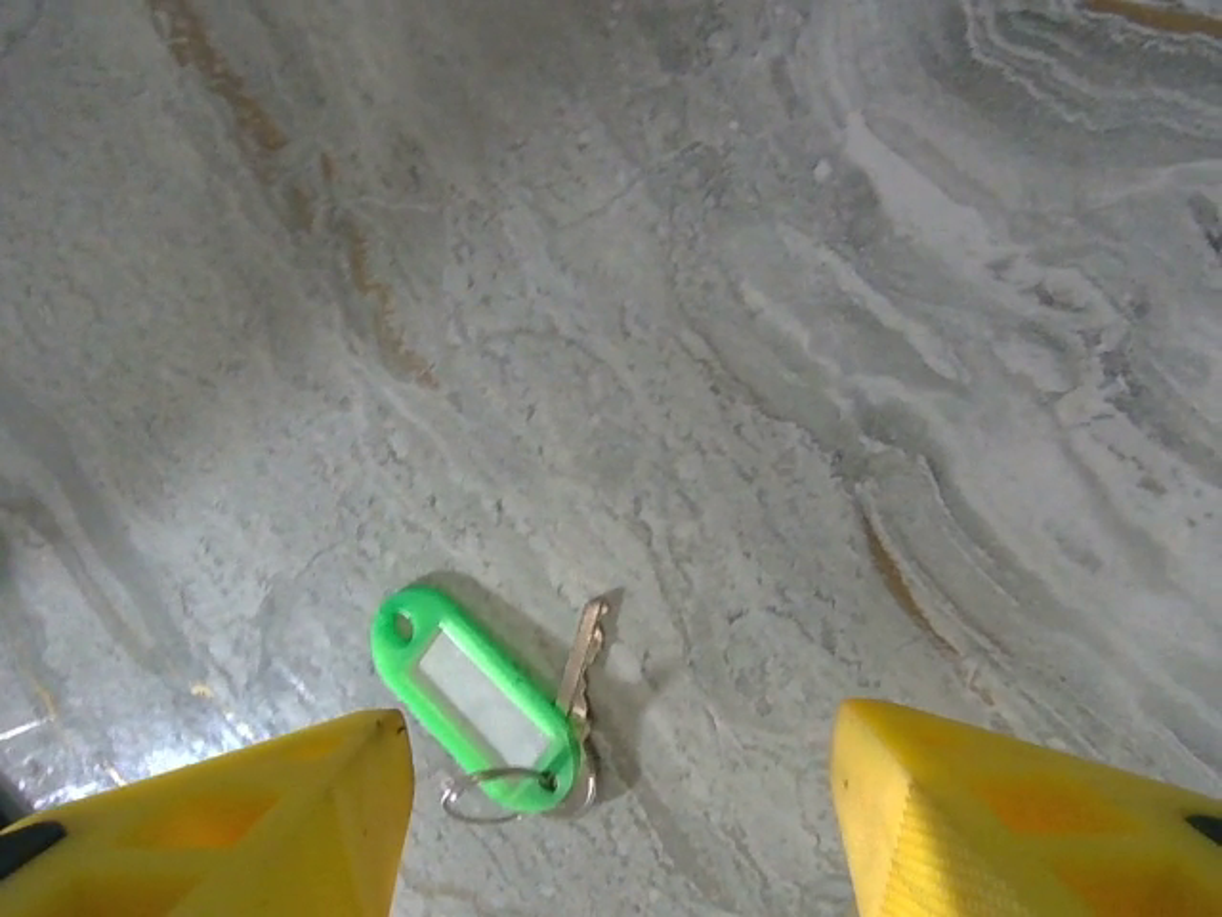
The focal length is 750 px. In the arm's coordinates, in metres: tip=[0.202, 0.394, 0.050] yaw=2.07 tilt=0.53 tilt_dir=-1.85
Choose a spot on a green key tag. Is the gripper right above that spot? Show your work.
Green key tag: pixel (472, 698)
Where the gripper would land: (694, 661)
Gap right in the picture: about -0.042 m
Gap up in the picture: about -0.011 m
Picture right, in the arm's axes = (cos(yaw), sin(yaw)) = (cos(2.07), sin(2.07)) = (-0.479, 0.878)
Picture up, in the arm's axes = (-sin(yaw), cos(yaw)) = (-0.878, -0.479)
Move = gap right * picture right + gap up * picture up = -0.042 * (-0.479, 0.878) + (-0.011) * (-0.878, -0.479) = (0.030, -0.032) m
Target = tip + move = (0.202, 0.394) + (0.030, -0.032) = (0.232, 0.362) m
Distance to move = sqrt(0.030^2 + (-0.032)^2) = 0.044 m
Lined up (within 0.02 m)? 0.044 >= 0.02, so no
